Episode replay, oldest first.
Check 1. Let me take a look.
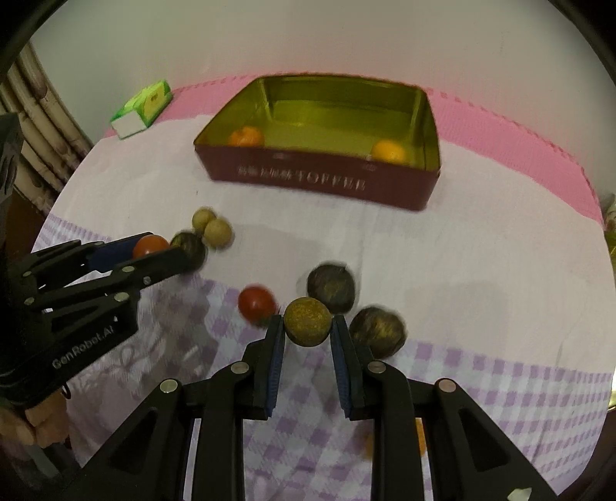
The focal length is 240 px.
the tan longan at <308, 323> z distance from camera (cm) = 11
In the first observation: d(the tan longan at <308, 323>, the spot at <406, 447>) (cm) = 7
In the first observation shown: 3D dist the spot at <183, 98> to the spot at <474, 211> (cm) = 56
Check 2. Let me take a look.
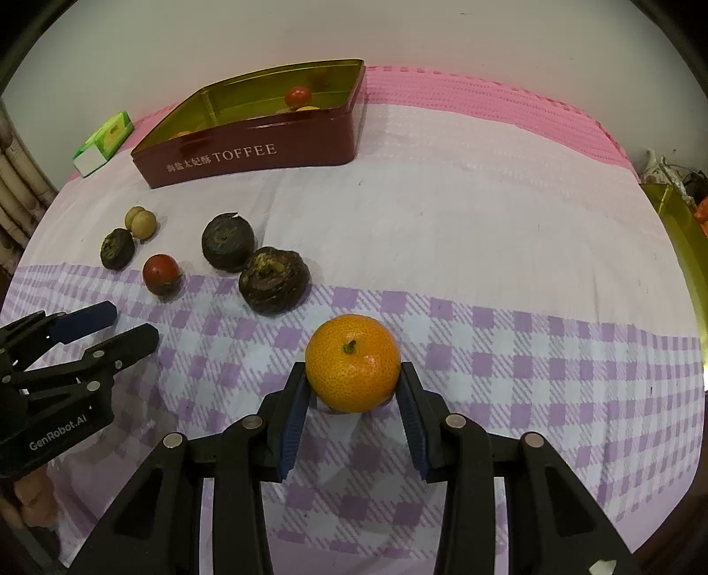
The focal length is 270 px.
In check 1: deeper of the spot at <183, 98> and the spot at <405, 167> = spot at <183, 98>
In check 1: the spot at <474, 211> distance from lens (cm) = 19
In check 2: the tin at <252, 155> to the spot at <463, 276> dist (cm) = 19
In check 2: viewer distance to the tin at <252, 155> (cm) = 19
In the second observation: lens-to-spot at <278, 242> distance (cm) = 17
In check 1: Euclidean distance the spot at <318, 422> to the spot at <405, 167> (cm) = 19
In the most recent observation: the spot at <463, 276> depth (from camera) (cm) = 15
